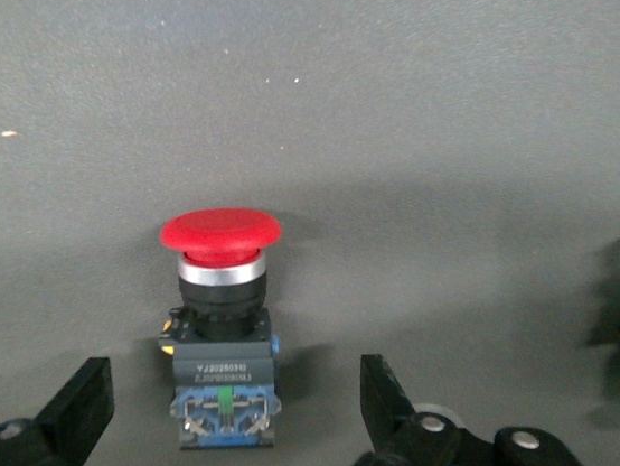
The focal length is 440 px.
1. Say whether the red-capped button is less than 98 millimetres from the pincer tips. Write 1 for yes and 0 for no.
1
